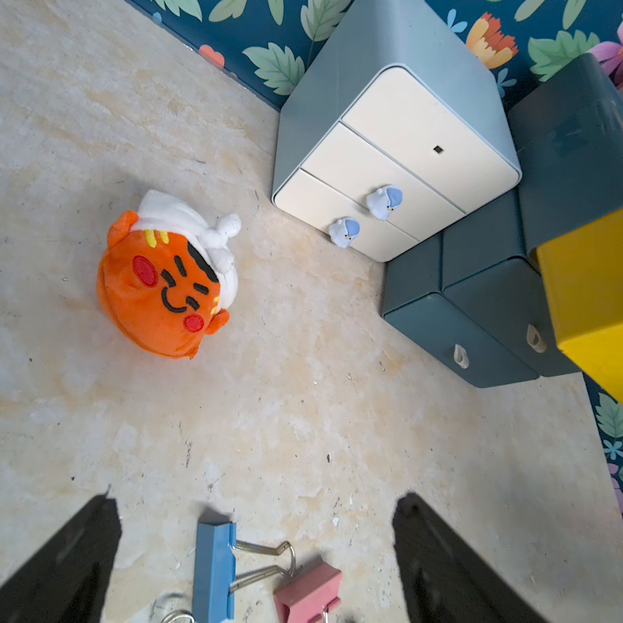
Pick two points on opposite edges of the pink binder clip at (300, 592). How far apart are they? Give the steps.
True size: about 4.8 cm
Endpoints: (274, 592), (337, 592)
Size in the image = 337 - 274 = 63 px
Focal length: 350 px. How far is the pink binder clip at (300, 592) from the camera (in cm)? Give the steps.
Depth = focal length * true size / size in the image = 350 * 4.8 / 63 = 26.7 cm
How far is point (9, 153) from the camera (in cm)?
25.4
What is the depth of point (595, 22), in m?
0.365
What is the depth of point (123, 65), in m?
0.338
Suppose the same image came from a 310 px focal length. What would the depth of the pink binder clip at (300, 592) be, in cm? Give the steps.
Depth = focal length * true size / size in the image = 310 * 4.8 / 63 = 23.6 cm
